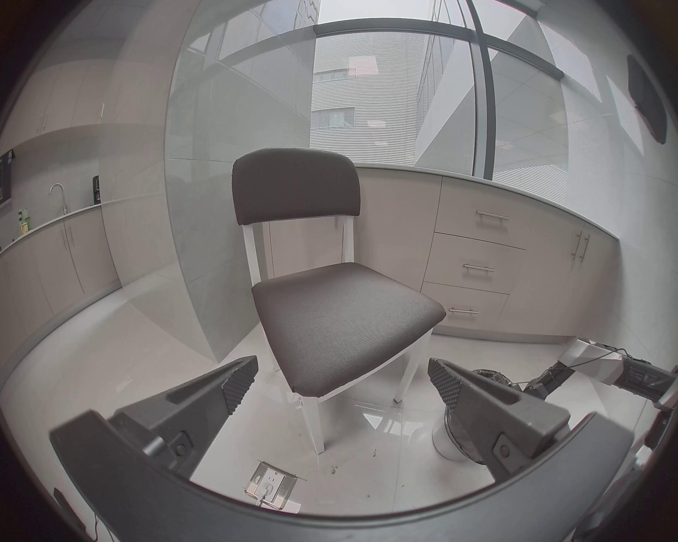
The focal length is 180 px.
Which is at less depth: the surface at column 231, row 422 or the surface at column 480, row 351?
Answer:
the surface at column 231, row 422
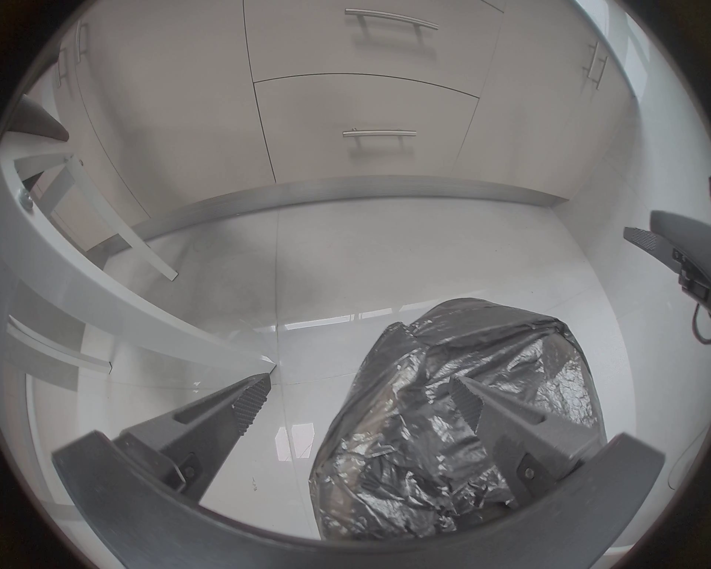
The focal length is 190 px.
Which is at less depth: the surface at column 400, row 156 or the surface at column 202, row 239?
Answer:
the surface at column 400, row 156
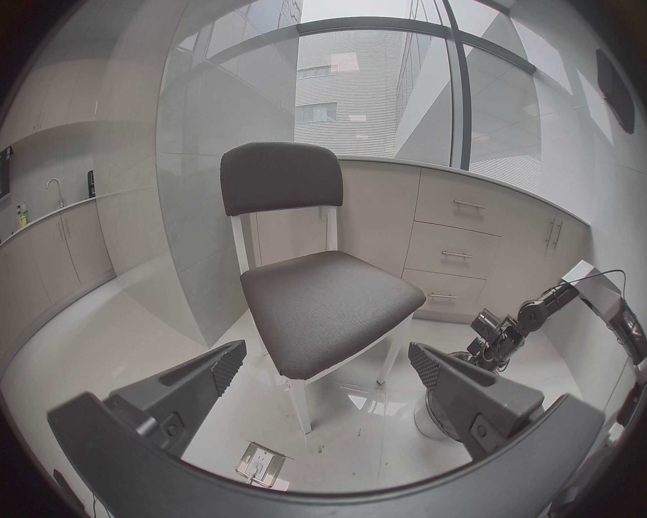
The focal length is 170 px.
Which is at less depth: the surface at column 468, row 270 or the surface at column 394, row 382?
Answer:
the surface at column 394, row 382
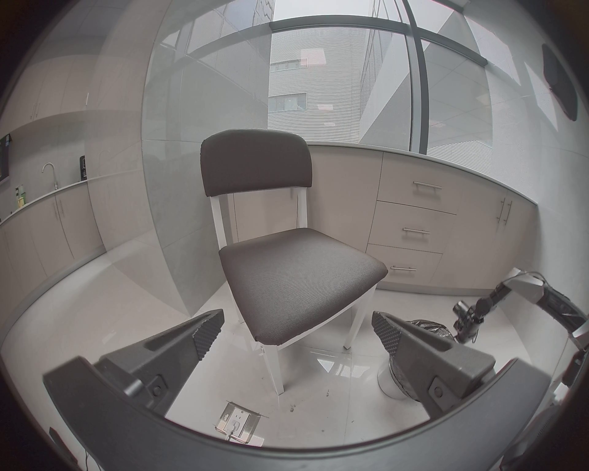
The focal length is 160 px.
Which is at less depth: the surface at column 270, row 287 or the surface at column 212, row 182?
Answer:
the surface at column 270, row 287
